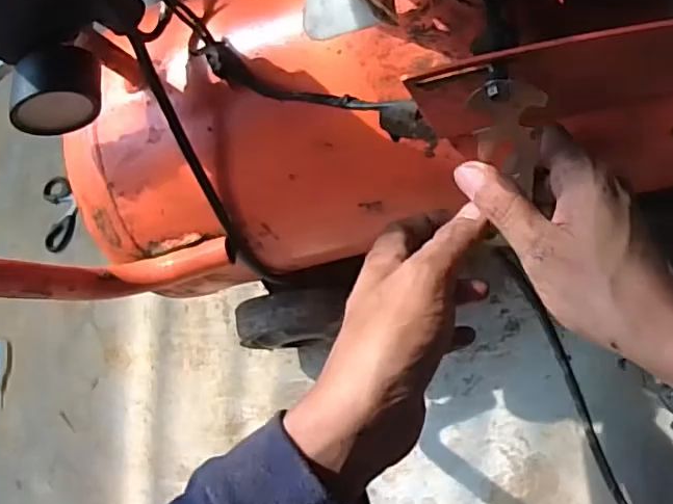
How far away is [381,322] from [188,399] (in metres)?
0.455

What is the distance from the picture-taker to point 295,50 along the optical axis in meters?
0.354

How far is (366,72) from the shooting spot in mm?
343

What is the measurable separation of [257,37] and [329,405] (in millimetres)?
225

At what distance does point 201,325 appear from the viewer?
0.668m

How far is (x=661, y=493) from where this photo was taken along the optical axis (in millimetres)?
466

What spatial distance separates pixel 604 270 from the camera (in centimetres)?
26.4

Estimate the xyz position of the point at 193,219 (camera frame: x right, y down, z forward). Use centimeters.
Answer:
(-9.3, -2.2, 40.4)

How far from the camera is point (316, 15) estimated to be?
0.256m

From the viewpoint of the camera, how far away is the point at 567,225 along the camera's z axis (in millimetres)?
280

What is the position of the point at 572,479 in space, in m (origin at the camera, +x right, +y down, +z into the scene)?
(0.197, 0.196, 0.499)

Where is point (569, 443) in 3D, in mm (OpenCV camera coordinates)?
(197, 165, 507)

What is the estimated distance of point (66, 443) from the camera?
722 mm

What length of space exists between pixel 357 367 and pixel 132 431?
516 millimetres

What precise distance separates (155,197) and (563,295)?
0.258 metres

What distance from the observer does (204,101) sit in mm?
375
